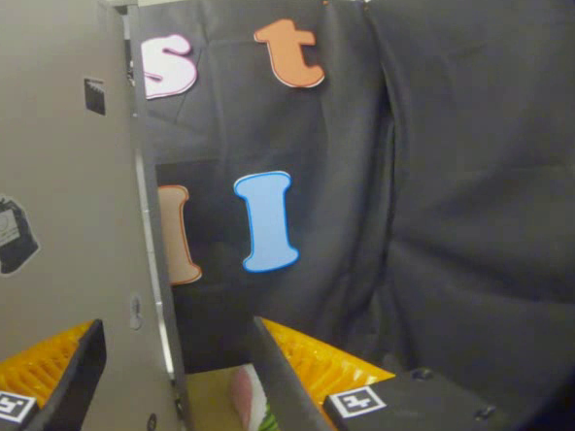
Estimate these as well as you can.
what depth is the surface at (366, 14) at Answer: Its depth is about 74.9cm.
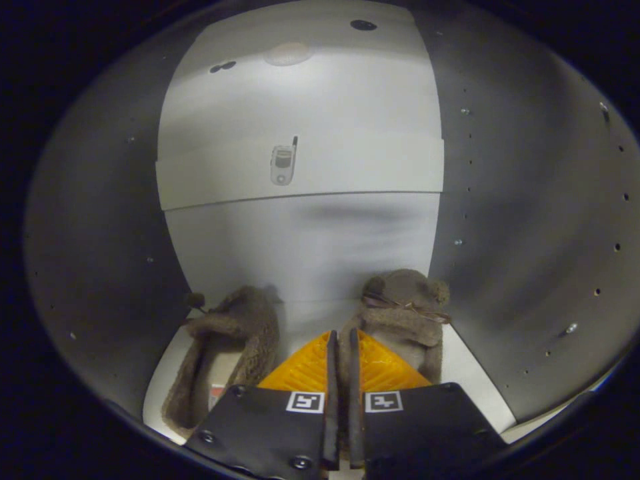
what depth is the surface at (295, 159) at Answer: Its depth is about 21.5cm.
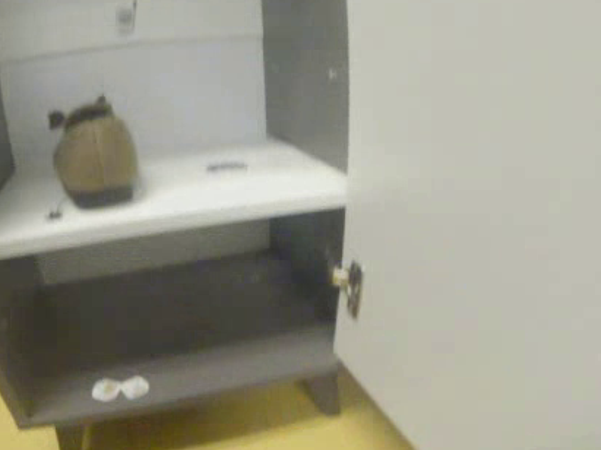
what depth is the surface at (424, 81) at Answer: Its depth is about 31.3cm.
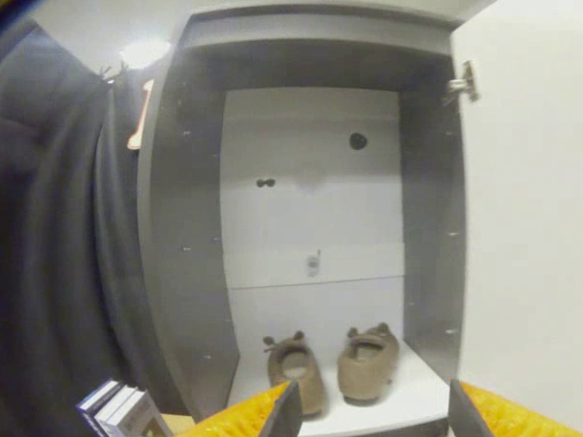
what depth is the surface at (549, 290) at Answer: Its depth is about 18.6cm.
